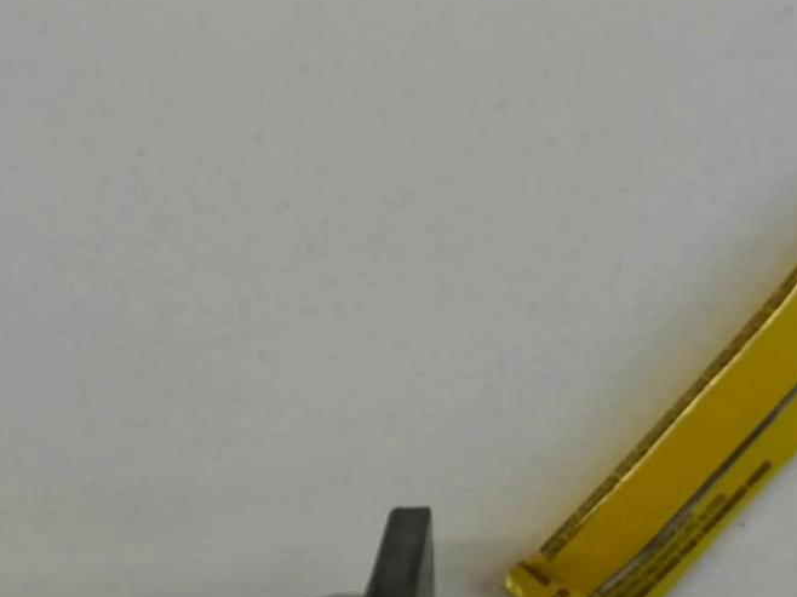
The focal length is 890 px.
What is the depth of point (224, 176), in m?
0.16
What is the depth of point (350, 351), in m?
0.17
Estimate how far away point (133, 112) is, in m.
0.16
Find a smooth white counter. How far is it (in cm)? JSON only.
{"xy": [91, 286], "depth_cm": 16.2}
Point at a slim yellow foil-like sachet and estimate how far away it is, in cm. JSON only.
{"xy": [743, 419], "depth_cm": 17.0}
